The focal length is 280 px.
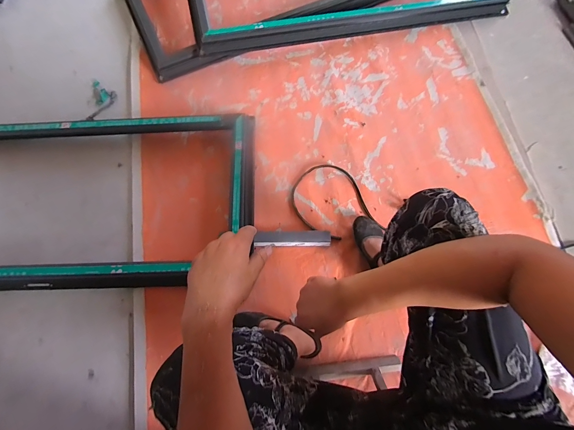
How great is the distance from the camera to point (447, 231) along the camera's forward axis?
38.4 cm

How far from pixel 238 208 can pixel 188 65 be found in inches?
26.35

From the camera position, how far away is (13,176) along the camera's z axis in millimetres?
1001

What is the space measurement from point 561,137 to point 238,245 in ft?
4.343

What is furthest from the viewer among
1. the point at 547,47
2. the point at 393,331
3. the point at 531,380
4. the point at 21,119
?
the point at 547,47

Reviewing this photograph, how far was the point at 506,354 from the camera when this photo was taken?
38.0 cm

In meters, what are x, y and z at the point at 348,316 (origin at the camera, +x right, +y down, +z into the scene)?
(0.083, 0.137, 0.379)

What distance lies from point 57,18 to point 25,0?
0.201m

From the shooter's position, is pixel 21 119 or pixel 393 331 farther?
pixel 21 119

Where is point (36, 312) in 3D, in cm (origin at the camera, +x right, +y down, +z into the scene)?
(-73.7, 28.5, 82.8)

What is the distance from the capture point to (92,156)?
0.981 metres

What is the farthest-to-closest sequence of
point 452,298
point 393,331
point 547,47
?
point 547,47 → point 393,331 → point 452,298

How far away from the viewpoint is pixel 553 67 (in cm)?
116.3

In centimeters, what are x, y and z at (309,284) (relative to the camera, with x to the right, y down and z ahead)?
(3.6, 11.0, 44.9)

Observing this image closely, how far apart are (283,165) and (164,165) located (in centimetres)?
41.8

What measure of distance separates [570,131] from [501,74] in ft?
1.097

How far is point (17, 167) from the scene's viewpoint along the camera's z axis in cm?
100.0

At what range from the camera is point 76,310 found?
832mm

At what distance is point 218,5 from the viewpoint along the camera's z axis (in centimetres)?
124.5

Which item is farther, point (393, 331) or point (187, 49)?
point (187, 49)

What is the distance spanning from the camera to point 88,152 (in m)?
0.981

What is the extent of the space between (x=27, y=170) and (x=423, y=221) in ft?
4.200
